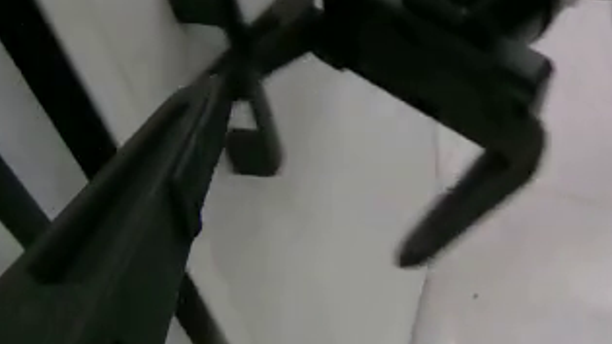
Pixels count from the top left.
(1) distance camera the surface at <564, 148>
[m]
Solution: Roughly 0.997 meters from the viewpoint.
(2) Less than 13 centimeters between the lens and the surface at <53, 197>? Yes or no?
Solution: no
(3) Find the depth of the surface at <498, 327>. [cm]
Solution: Its depth is about 83.7 centimeters.
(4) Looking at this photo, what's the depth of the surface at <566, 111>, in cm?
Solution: It's about 104.3 centimeters away.
